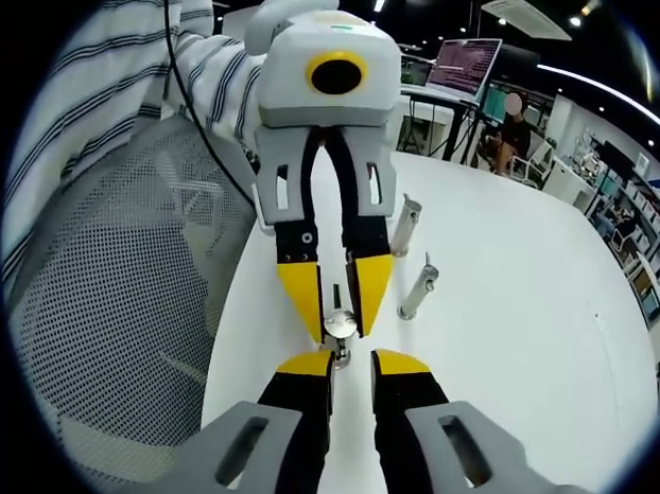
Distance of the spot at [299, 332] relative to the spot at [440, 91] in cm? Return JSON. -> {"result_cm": 74.0}
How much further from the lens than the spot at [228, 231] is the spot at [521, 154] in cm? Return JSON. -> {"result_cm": 121.9}
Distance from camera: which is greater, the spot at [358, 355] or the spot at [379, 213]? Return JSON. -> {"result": "spot at [358, 355]"}
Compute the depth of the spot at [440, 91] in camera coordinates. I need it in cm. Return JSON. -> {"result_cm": 50.9}
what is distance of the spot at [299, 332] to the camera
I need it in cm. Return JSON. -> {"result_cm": 18.2}
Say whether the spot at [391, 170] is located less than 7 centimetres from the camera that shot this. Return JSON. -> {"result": false}
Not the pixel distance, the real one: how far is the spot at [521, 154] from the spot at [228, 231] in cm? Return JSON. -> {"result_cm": 252.0}
